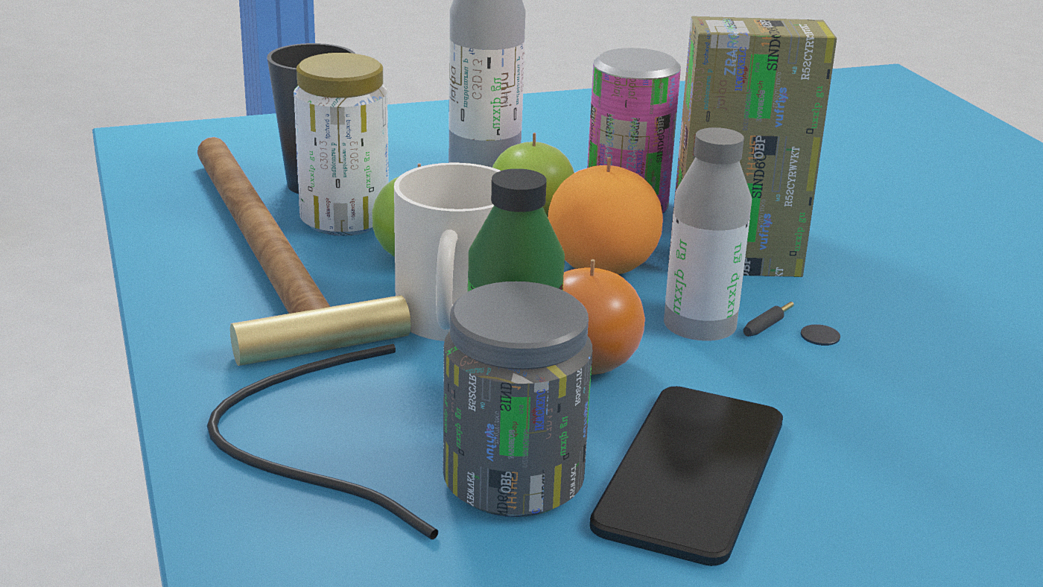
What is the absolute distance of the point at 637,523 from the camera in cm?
69.5

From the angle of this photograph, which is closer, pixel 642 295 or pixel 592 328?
pixel 592 328

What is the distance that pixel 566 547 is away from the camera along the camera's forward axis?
689 mm

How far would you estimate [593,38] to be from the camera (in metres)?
4.380

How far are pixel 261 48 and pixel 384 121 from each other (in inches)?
70.20

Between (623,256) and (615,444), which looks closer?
(615,444)

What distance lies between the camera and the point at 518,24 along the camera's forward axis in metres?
1.054

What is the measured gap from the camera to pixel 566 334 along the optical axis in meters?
0.670

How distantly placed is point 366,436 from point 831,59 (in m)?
0.399

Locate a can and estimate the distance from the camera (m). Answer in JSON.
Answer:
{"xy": [635, 115], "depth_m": 1.004}

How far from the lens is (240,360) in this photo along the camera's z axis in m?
0.827

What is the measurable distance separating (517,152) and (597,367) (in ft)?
0.826

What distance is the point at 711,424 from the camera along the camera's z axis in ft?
2.562

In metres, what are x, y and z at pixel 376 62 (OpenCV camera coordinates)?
(-0.106, -0.169, 0.988)

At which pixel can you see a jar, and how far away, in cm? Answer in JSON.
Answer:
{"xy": [516, 398], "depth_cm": 66.9}

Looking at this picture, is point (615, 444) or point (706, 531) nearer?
point (706, 531)

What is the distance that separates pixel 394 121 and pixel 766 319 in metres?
0.471

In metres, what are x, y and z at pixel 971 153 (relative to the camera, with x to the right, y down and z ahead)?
(0.402, -0.125, 1.208)

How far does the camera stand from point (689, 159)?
931mm
